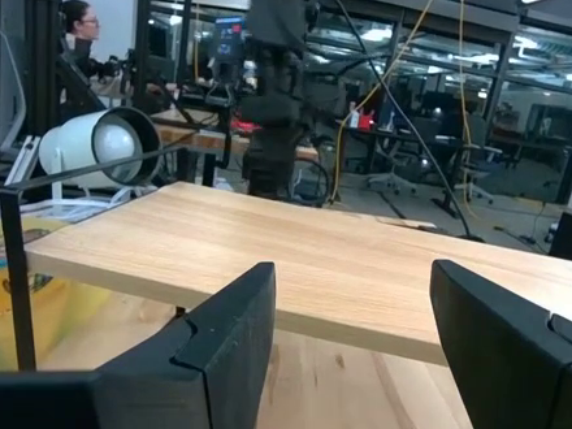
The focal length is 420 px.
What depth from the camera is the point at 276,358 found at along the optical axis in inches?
16.20

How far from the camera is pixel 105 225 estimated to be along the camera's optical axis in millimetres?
295

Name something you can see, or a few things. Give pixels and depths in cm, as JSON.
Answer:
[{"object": "long wooden board", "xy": [338, 274], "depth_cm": 27.0}]

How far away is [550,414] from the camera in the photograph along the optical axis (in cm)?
5.9

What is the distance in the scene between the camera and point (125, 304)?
1.531ft

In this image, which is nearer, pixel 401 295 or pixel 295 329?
pixel 295 329

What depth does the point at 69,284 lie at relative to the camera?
0.40 meters

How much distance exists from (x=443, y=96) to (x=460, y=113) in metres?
0.25

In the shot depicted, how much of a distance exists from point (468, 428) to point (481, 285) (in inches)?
12.86

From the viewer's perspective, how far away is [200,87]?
2484 mm

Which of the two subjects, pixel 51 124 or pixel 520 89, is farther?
pixel 520 89

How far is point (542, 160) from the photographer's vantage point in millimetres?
4144

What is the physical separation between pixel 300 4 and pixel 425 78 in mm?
4197

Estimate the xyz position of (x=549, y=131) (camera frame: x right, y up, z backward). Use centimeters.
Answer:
(267.5, 84.0, -407.8)

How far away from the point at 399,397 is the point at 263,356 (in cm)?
33.1

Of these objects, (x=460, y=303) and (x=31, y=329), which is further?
(x=31, y=329)

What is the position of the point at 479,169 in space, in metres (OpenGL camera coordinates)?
(2.043, 0.475, -4.322)

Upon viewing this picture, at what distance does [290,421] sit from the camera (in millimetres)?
335
